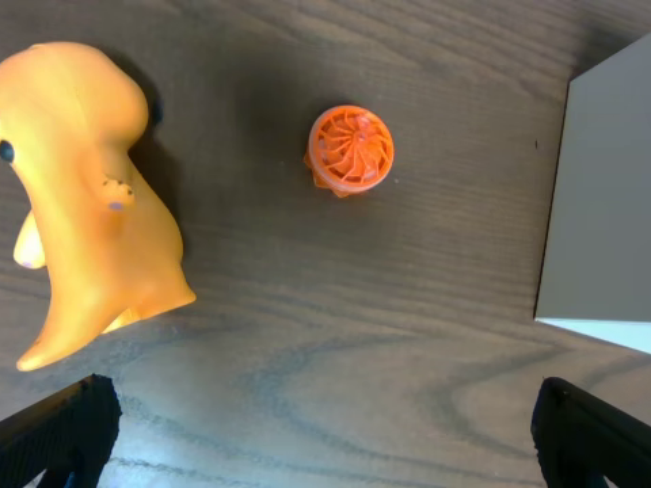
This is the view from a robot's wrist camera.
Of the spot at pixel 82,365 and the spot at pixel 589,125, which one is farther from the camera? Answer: The spot at pixel 589,125.
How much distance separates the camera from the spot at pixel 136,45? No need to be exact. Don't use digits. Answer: Two hundred fifty-seven millimetres.
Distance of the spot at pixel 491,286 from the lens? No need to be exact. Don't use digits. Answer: Two hundred ninety-seven millimetres.
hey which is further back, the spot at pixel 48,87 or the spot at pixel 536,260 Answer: The spot at pixel 536,260.
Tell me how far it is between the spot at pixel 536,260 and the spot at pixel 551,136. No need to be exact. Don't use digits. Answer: Ninety-six millimetres.
